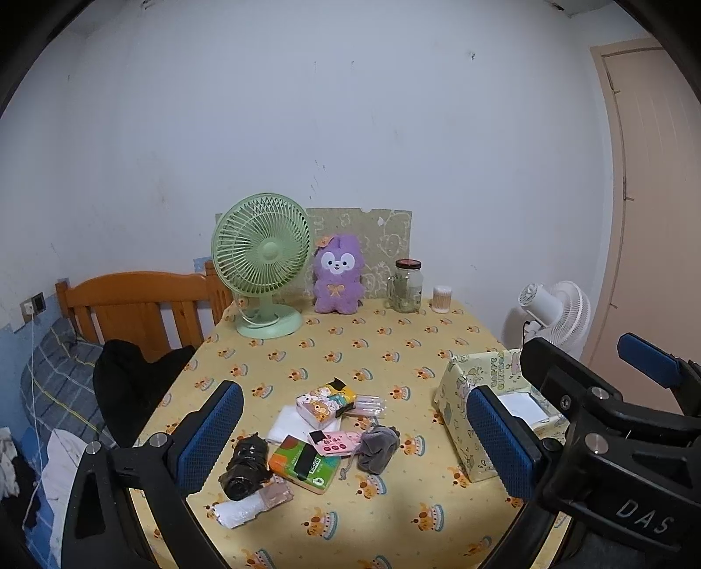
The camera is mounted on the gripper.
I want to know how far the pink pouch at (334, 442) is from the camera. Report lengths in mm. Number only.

302

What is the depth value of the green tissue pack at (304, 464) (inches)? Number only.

11

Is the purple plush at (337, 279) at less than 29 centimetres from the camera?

No.

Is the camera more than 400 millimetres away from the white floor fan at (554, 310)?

Yes.

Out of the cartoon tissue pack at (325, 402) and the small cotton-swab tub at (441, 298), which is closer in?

cartoon tissue pack

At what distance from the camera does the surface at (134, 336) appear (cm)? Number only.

78

